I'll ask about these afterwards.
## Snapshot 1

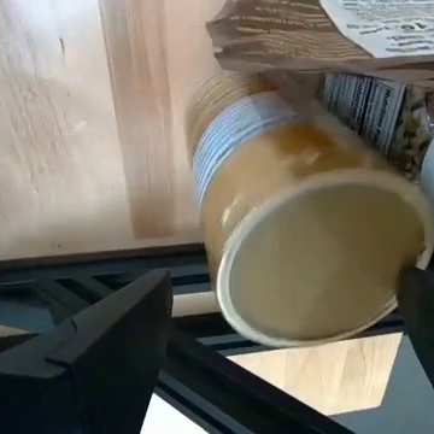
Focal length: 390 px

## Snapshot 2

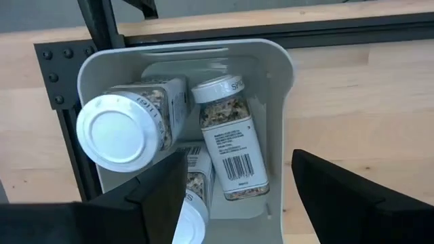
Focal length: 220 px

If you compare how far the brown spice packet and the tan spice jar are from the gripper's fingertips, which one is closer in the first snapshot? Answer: the tan spice jar
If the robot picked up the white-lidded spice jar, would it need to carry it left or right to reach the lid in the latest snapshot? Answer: right
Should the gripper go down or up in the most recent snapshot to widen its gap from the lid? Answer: down
